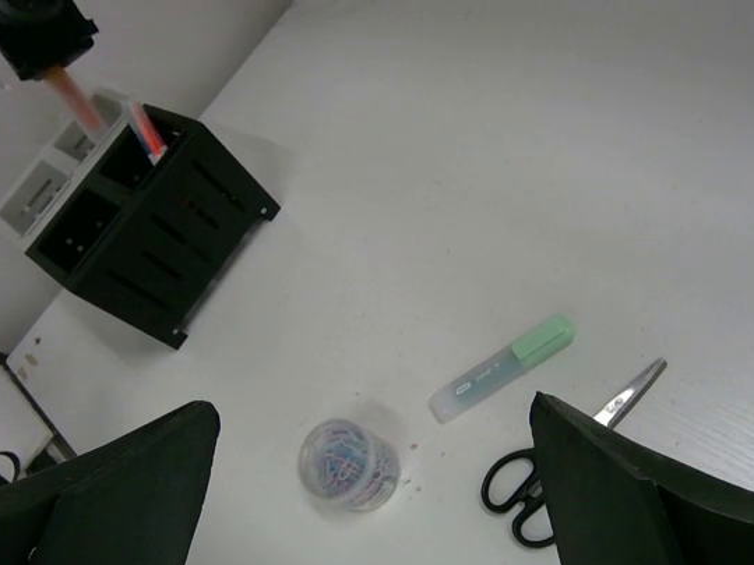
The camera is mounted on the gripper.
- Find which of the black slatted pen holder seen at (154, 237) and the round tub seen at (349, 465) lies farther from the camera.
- the black slatted pen holder
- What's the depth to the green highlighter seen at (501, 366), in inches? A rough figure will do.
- 16 in
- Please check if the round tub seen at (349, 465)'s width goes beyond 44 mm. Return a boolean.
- true
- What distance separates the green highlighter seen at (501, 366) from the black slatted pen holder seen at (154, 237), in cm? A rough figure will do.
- 33 cm
